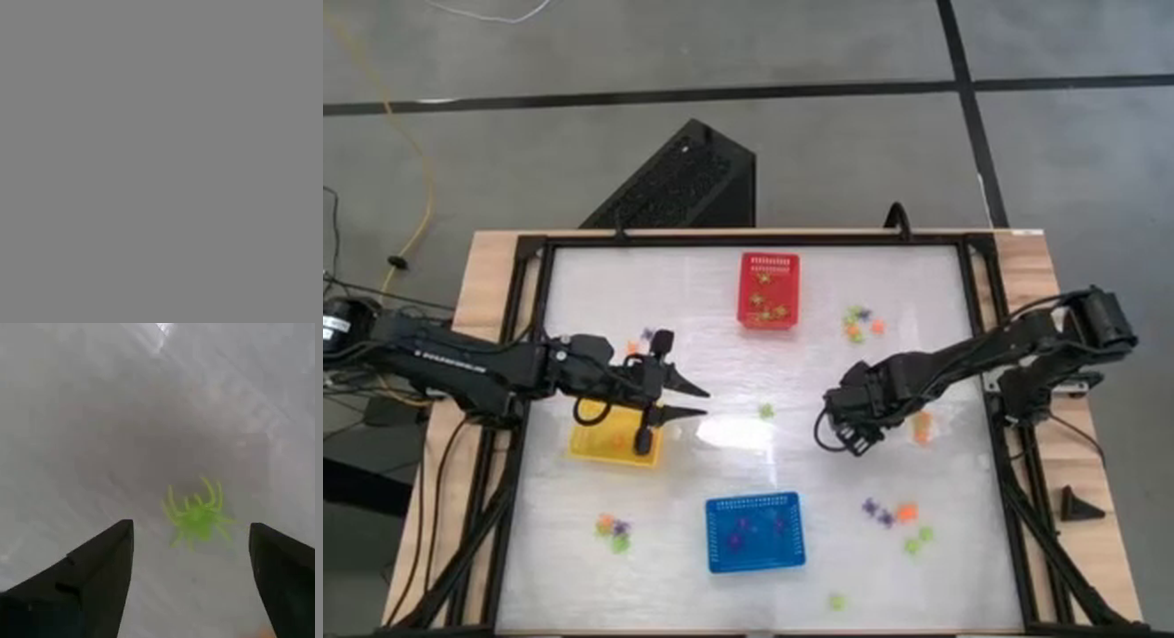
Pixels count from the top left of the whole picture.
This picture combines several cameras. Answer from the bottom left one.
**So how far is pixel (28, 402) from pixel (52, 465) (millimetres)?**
23 mm.

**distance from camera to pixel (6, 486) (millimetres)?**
112 mm.

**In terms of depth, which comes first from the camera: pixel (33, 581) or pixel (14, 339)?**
Pixel (33, 581).

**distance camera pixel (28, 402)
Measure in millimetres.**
105 mm.

